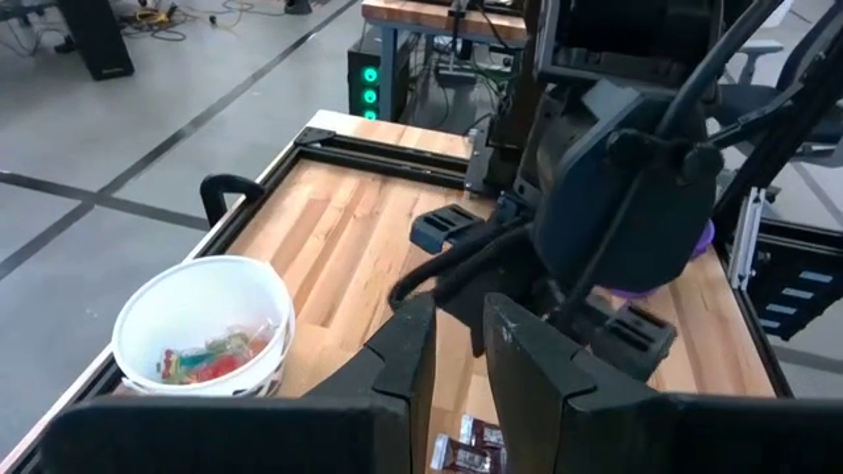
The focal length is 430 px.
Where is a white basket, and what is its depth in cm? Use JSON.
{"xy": [215, 294], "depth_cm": 44.5}
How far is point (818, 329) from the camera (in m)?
1.686
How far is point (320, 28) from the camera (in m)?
3.873
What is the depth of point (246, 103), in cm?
275.1
